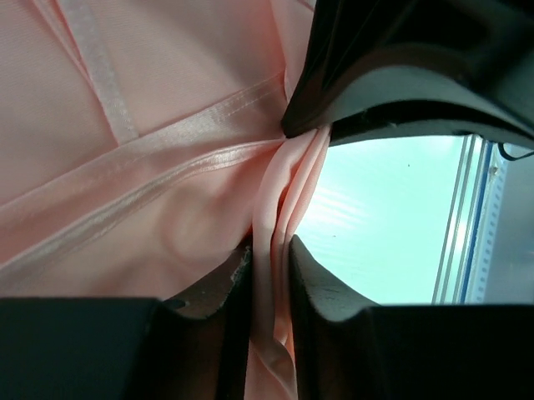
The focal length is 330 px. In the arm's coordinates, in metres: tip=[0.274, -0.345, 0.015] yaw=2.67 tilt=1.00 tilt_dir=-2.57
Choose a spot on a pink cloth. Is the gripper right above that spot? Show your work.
Pink cloth: at (147, 154)
Going straight down, the gripper lands at: (267, 242)
Error right in the picture ≈ -0.052 m
Error up in the picture ≈ 0.038 m
Picture right, in the arm's axes = (cos(yaw), sin(yaw)) = (cos(2.67), sin(2.67)) = (-0.891, 0.454)
Picture up, in the arm's axes = (-sin(yaw), cos(yaw)) = (-0.454, -0.891)
Move = error right · picture right + error up · picture up = -0.052 · (-0.891, 0.454) + 0.038 · (-0.454, -0.891) = (0.029, -0.057) m
New position = tip + move = (0.274, -0.345) + (0.029, -0.057) = (0.303, -0.402) m
Distance to move = √(0.029² + (-0.057)²) = 0.064 m
Lined up (within 0.02 m)? 0.064 ≥ 0.02, so no
